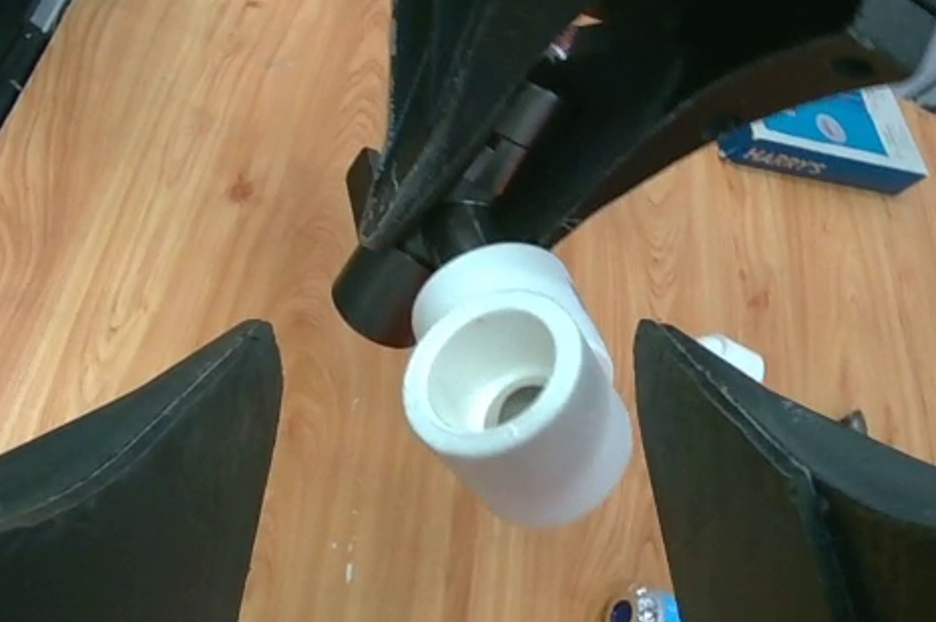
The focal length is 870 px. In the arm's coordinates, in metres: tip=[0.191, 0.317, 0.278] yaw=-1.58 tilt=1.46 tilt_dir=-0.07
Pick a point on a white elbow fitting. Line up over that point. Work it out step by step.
White elbow fitting: at (547, 460)
Going straight down, the gripper lands at: (413, 365)
Gap right in the picture ≈ 0.024 m
Gap up in the picture ≈ -0.015 m
Picture right, in the arm's axes = (cos(yaw), sin(yaw)) = (cos(-1.58), sin(-1.58)) = (-0.009, -1.000)
Picture up, in the arm's axes = (-sin(yaw), cos(yaw)) = (1.000, -0.009)
Move = gap right · picture right + gap up · picture up = 0.024 · (-0.009, -1.000) + (-0.015) · (1.000, -0.009) = (-0.015, -0.024) m
Goal = tip + move = (0.191, 0.317) + (-0.015, -0.024) = (0.176, 0.293) m
Distance to move = √((-0.015)² + (-0.024)²) = 0.028 m
Lined up before the move (within 0.02 m)? 0.028 ≥ 0.02, so no
